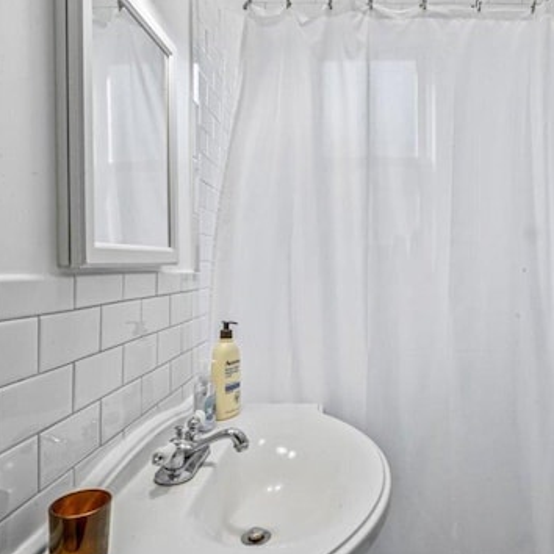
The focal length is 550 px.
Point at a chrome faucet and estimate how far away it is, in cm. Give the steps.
Location: (191, 451)
Edge pixels: (154, 474), (235, 428)
Span in pixels = √((235 − 154)² + (474 − 428)²) = 93 px
True span ≈ 14.3 cm
Distance from the camera = focal length × true span ÷ span in pixels = 550 × 14.3 ÷ 93 = 84.6 cm
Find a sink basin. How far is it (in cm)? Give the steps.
Location: (291, 485)
Edge pixels: (188, 517), (381, 459)
Span in pixels = √((381 − 188)² + (517 − 459)²) = 202 px
True span ≈ 34.6 cm
Distance from the camera = focal length × true span ÷ span in pixels = 550 × 34.6 ÷ 202 = 94.2 cm
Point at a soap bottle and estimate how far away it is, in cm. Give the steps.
Location: (227, 373)
Edge pixels: (226, 321), (227, 417)
Span in pixels = √((227 − 226)² + (417 − 321)²) = 96 px
True span ≈ 18.9 cm
Distance from the camera = focal length × true span ÷ span in pixels = 550 × 18.9 ÷ 96 = 108.3 cm
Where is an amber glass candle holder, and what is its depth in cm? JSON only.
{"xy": [79, 534], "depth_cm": 59.6}
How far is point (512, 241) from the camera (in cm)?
119.2
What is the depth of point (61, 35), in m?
0.693
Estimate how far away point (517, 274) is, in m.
1.192
